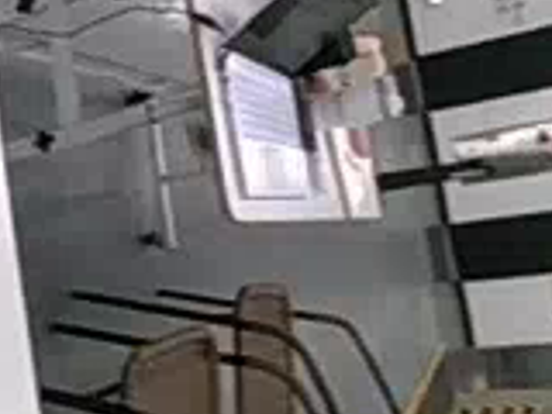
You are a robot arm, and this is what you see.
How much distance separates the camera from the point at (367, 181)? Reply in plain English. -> Along the camera's viewing axis, the point at (367, 181) is 2.09 metres out.
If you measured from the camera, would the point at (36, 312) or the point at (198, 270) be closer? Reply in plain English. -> Depth-wise, of the point at (36, 312) and the point at (198, 270), the nearer is the point at (36, 312).
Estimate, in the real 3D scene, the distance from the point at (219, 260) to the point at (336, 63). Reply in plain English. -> The actual distance between the point at (219, 260) and the point at (336, 63) is close to 1.54 metres.
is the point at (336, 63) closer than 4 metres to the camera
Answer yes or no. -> Yes
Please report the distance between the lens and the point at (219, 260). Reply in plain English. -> Measured from the camera, the point at (219, 260) is 2.94 metres away.
